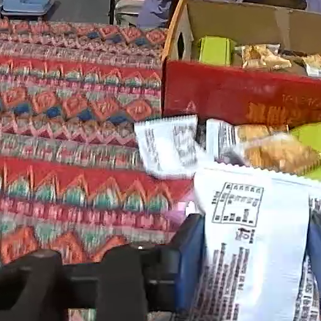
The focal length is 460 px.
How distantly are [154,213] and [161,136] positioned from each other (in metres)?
0.10

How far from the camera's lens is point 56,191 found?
1.238ft

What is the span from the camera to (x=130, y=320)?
2.99 inches

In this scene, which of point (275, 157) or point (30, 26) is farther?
point (30, 26)

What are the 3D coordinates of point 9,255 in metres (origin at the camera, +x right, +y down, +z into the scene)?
(-0.113, 0.070, 0.318)

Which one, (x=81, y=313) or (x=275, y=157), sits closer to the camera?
(x=81, y=313)

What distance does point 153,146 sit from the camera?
1.390 ft

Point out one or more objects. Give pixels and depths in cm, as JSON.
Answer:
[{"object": "open red cardboard box", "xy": [312, 97], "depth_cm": 43.3}, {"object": "white snack packet", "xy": [257, 257], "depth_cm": 14.2}]

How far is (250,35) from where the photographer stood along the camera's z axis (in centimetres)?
63.1

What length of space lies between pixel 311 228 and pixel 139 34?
0.57m

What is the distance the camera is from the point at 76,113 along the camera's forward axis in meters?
0.48

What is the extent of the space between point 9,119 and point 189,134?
0.620 ft

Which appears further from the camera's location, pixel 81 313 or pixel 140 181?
pixel 140 181

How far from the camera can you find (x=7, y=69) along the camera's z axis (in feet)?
1.80

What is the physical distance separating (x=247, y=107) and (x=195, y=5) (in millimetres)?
238

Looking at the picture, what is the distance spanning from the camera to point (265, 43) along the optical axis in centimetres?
63.4

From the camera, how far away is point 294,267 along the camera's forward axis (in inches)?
5.40

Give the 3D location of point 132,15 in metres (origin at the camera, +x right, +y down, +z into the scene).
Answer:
(-0.111, -0.500, 1.553)
